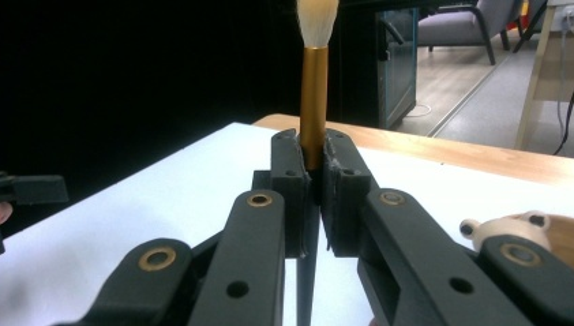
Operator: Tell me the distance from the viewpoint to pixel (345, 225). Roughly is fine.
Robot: 3 inches.
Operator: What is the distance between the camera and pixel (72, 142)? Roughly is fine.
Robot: 37 inches.
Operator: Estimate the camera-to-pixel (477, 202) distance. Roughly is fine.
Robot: 11 inches.
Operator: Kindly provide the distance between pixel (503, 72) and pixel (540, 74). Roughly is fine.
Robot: 63 inches.
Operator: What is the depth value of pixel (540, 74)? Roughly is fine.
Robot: 46 inches.
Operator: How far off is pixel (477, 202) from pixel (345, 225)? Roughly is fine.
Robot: 11 inches.
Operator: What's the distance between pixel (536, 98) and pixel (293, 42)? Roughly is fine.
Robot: 41 inches.
